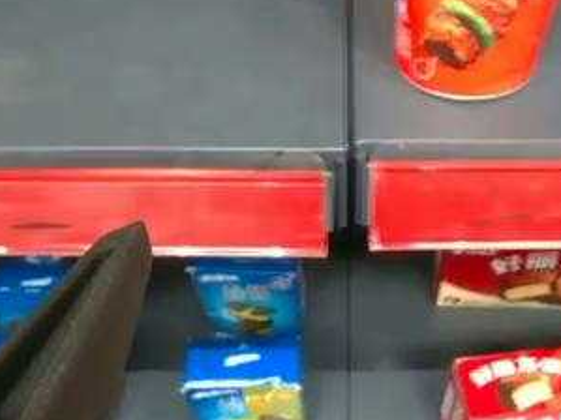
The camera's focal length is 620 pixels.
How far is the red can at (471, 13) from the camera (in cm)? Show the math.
Physical size: about 5.8 cm
Opposite edges: (398, 13), (552, 13)
Size in the image = 552 - 398 = 154 px
Depth = focal length * physical size / size in the image = 620 * 5.8 / 154 = 23.4 cm
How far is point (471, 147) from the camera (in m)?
0.25
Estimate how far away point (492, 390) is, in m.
0.53
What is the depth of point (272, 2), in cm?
32.0
